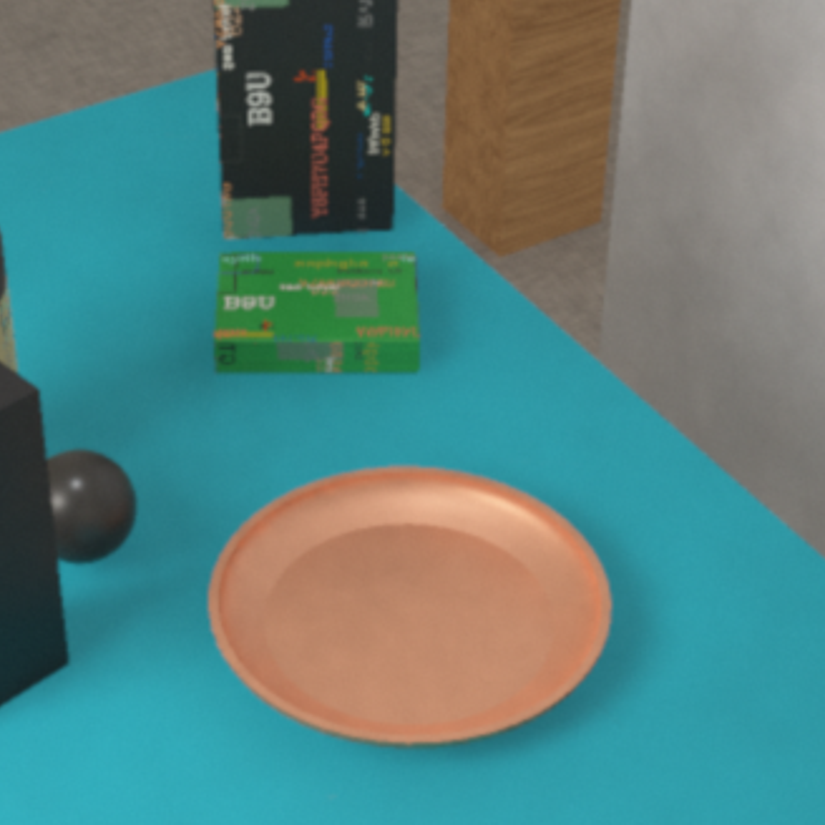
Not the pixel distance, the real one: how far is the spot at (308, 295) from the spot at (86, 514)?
approx. 0.16 m

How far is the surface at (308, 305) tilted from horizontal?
approx. 0 degrees

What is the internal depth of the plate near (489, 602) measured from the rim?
approx. 0.01 m

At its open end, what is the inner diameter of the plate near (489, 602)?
approx. 0.13 m

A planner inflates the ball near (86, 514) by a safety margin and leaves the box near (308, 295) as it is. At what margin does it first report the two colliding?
approx. 0.09 m

